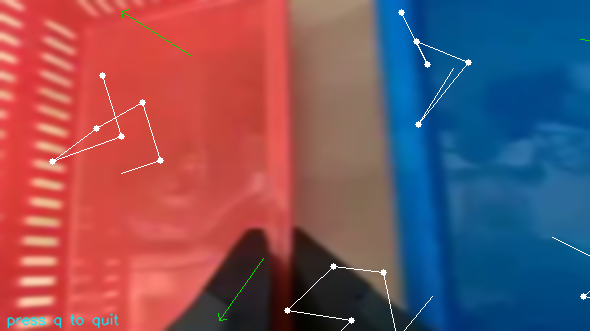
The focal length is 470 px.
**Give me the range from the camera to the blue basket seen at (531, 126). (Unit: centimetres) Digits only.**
17.0

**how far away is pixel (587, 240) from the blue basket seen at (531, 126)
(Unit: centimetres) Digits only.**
4.0

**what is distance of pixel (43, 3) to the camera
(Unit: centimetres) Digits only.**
16.9

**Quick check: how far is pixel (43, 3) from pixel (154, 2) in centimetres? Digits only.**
4.3

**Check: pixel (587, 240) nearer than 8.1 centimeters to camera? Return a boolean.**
false

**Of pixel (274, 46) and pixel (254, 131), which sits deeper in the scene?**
pixel (254, 131)

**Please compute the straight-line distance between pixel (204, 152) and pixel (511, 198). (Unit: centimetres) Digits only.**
10.8

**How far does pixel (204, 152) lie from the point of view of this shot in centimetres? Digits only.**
16.9

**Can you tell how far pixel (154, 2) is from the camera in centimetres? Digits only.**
18.2

